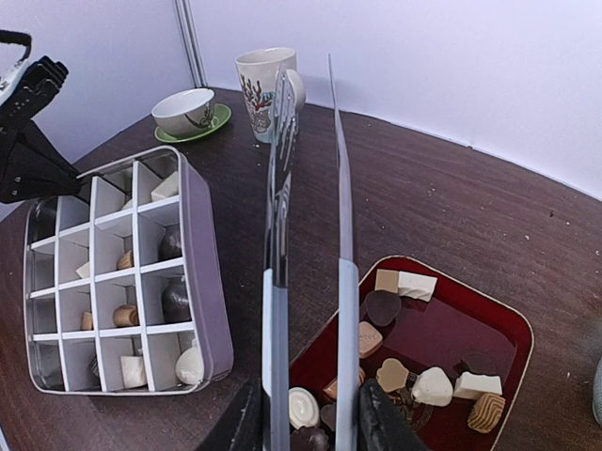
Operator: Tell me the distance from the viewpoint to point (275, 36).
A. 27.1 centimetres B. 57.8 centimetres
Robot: B
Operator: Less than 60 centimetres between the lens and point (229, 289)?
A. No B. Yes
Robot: B
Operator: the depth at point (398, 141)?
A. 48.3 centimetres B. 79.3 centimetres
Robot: A
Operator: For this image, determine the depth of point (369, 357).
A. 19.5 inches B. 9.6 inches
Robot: B
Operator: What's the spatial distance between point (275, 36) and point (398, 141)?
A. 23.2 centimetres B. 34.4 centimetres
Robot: B
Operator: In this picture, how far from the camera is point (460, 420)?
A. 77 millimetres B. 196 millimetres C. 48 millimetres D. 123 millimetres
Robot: B
